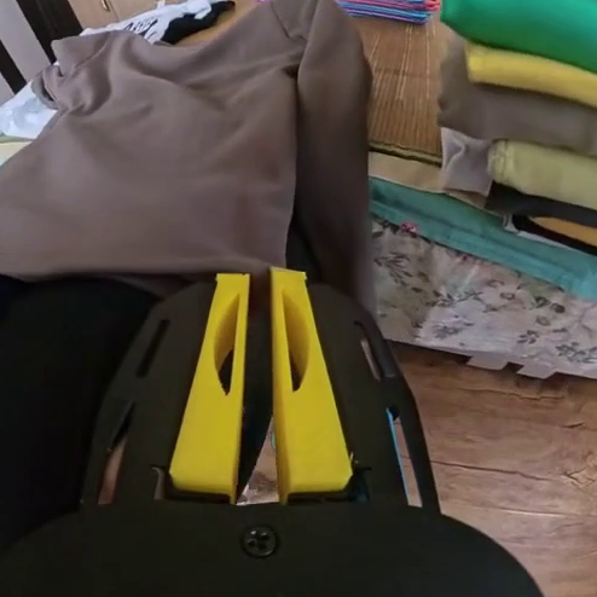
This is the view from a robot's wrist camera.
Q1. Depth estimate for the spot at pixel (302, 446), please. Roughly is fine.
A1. Approximately 3 in.

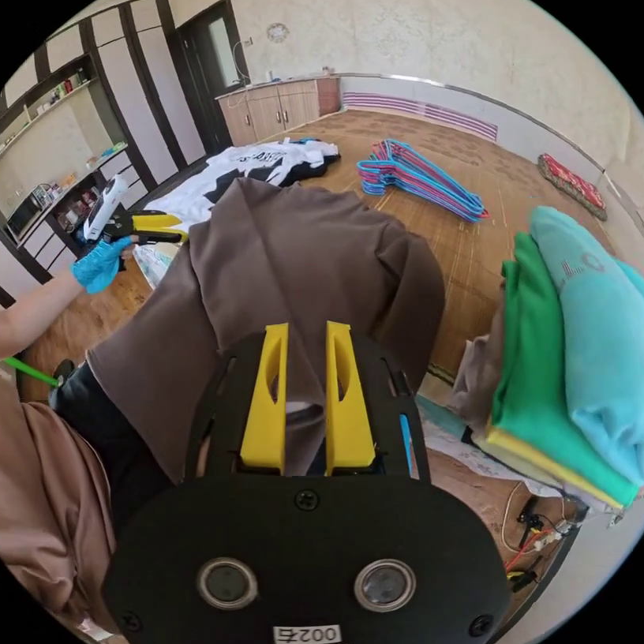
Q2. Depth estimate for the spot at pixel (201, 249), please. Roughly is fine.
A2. Approximately 17 in.

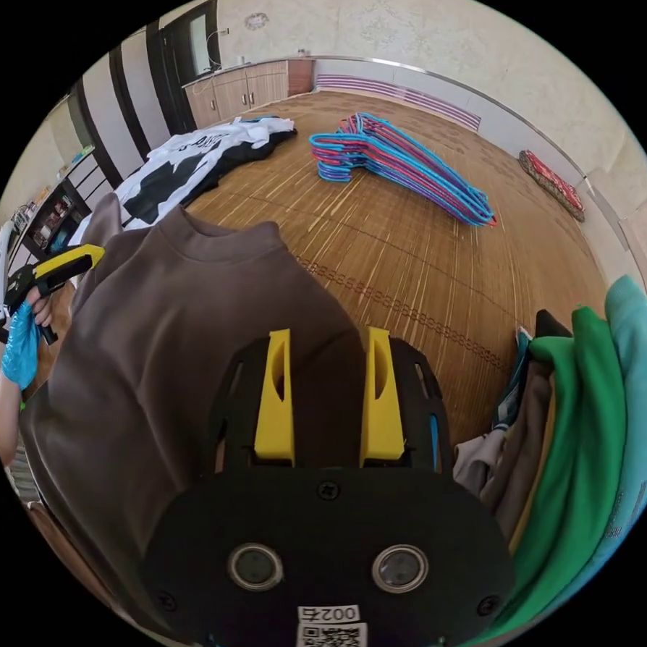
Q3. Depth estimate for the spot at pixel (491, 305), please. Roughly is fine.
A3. Approximately 10 in.

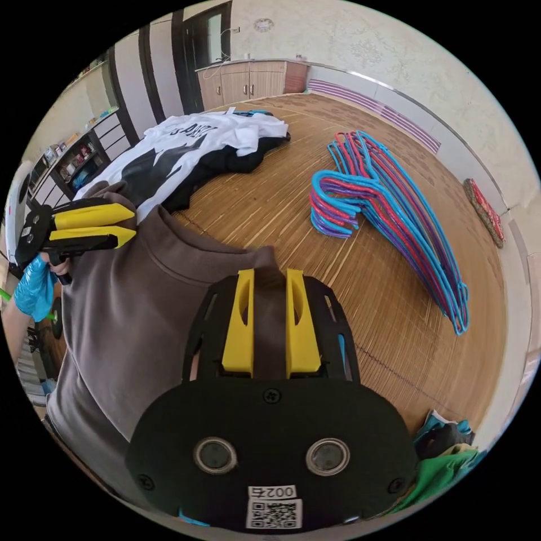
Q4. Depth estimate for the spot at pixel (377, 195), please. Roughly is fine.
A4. Approximately 8 in.

